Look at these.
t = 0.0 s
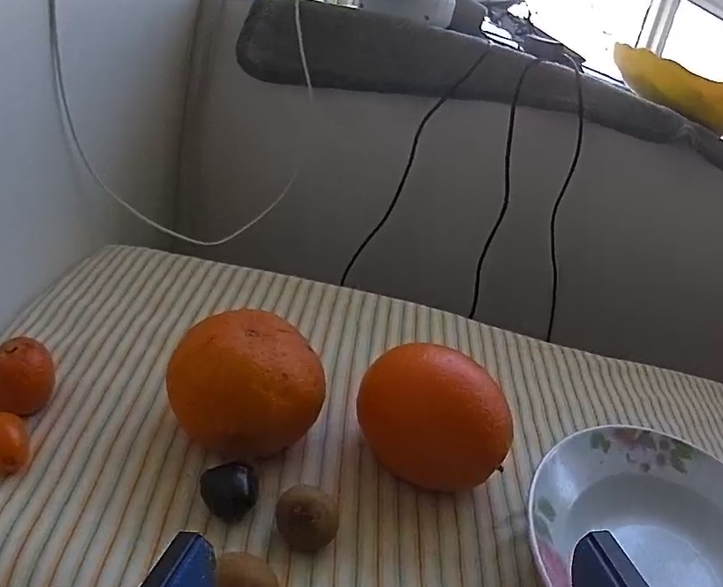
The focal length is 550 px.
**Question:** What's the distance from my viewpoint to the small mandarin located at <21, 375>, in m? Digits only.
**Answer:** 0.229

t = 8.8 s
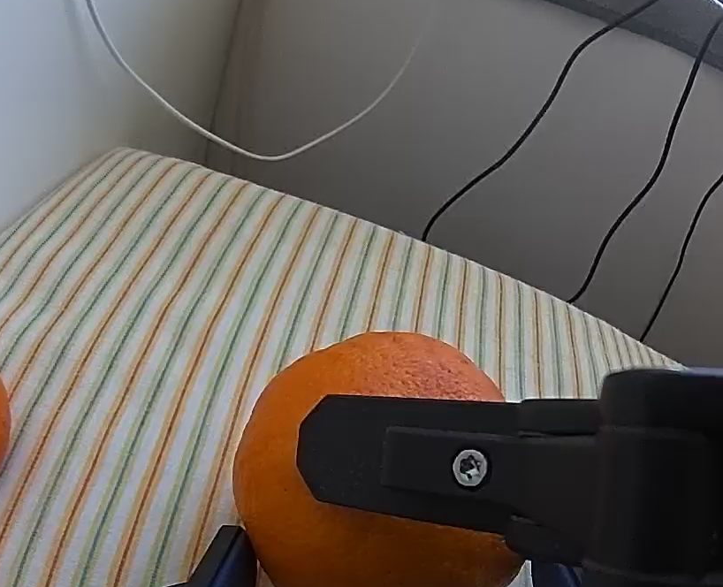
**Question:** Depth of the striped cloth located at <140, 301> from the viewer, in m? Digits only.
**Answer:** 0.186

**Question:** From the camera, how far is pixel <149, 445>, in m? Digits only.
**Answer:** 0.147

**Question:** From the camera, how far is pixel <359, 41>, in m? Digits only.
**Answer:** 0.349

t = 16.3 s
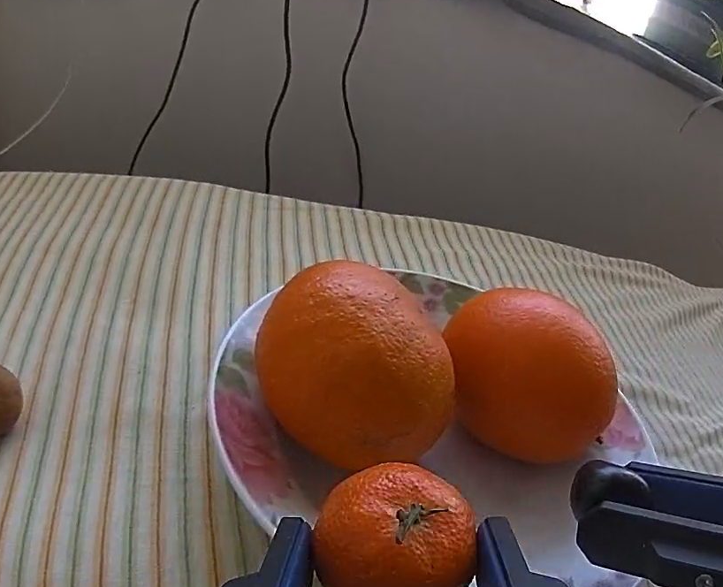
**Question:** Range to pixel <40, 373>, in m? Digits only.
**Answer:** 0.196

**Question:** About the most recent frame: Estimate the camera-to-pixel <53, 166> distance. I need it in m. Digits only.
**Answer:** 0.455

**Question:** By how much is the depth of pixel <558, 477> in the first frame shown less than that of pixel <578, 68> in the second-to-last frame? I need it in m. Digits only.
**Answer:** 0.088

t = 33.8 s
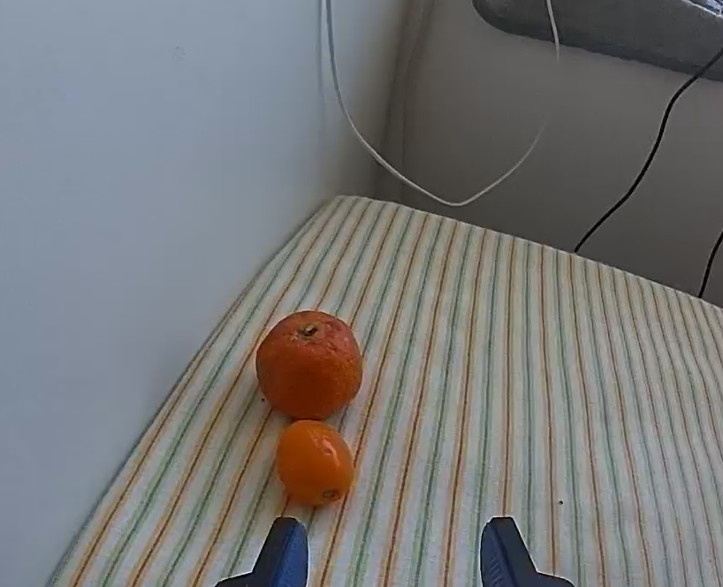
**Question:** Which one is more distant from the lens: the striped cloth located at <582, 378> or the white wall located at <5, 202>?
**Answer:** striped cloth

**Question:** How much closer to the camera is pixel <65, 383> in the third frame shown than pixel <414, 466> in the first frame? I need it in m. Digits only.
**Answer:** 0.037

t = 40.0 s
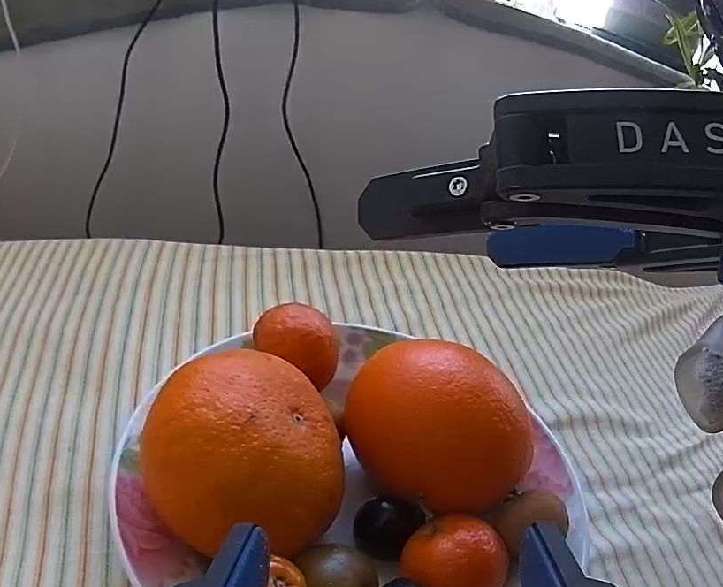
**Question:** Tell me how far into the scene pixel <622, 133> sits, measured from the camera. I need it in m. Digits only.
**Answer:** 0.091

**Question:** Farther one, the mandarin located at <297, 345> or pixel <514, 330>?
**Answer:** pixel <514, 330>

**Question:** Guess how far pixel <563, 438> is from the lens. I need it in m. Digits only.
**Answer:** 0.267

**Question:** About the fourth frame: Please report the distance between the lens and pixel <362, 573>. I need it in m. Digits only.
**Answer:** 0.146

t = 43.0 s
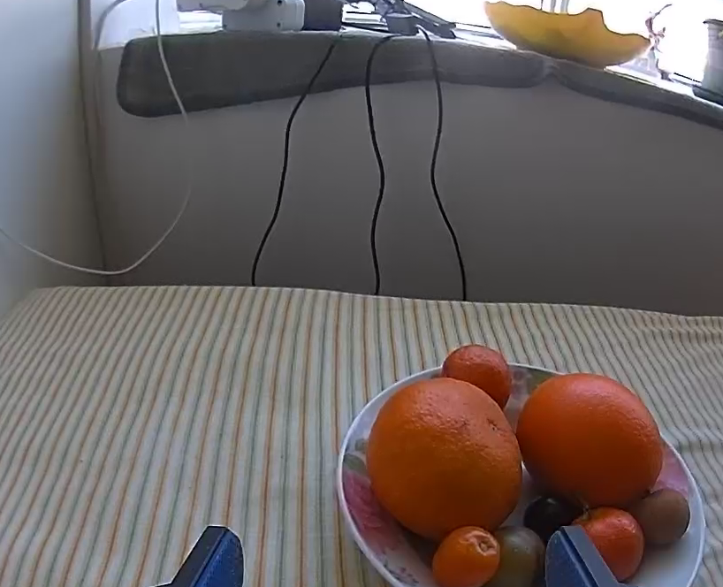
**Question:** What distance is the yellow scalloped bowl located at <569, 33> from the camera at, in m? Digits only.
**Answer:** 0.471

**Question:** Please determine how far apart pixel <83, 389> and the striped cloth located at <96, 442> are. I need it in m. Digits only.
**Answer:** 0.052

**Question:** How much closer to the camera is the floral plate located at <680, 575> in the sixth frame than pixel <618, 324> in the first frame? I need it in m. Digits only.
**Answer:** 0.372

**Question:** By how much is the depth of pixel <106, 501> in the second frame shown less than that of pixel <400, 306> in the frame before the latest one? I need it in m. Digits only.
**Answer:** 0.209

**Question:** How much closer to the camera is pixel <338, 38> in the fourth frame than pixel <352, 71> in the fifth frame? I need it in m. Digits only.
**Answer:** 0.176

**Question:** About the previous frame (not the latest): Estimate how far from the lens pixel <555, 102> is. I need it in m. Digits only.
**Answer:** 0.098

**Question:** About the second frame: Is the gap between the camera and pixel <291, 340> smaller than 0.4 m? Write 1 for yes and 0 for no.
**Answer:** 1

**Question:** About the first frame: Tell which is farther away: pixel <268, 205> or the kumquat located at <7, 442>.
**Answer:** pixel <268, 205>

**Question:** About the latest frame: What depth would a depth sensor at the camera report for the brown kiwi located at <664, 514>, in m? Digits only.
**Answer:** 0.199

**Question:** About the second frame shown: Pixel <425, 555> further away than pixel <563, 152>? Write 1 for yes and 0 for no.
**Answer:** 0

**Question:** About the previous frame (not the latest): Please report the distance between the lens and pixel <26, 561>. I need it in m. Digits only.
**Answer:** 0.159

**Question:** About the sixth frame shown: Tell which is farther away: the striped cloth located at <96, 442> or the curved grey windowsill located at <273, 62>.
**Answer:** curved grey windowsill

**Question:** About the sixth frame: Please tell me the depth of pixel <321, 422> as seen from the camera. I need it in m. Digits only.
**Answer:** 0.302

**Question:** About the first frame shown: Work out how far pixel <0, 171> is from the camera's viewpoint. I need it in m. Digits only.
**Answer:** 0.255

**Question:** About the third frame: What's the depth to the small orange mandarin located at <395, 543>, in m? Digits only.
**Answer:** 0.097

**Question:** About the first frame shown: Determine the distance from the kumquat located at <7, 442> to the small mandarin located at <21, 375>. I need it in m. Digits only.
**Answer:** 0.037

